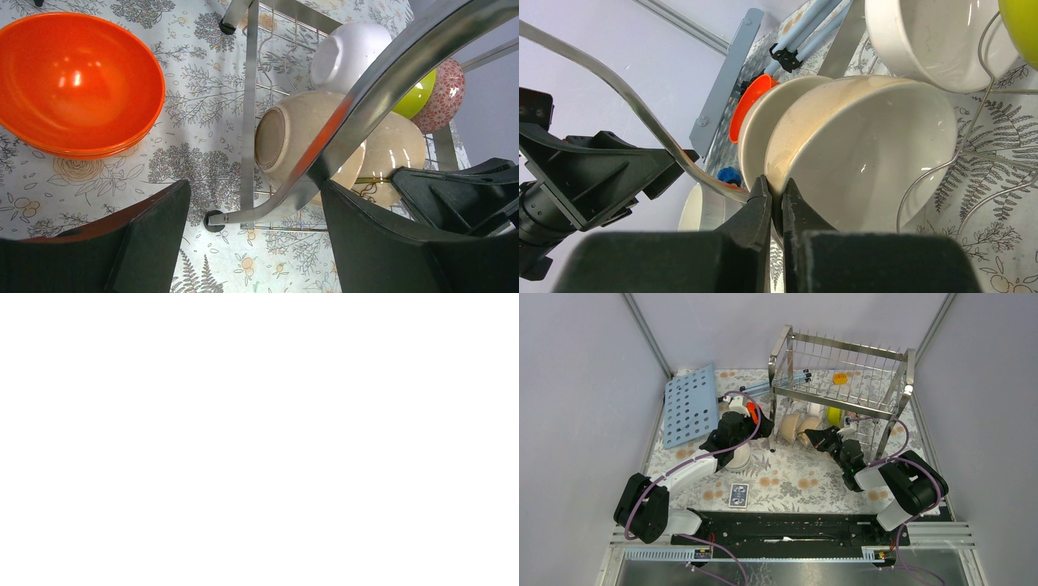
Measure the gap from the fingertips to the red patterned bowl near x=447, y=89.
about 0.307 metres

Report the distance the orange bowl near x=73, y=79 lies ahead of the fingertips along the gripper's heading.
about 0.094 metres

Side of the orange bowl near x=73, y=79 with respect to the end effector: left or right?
left

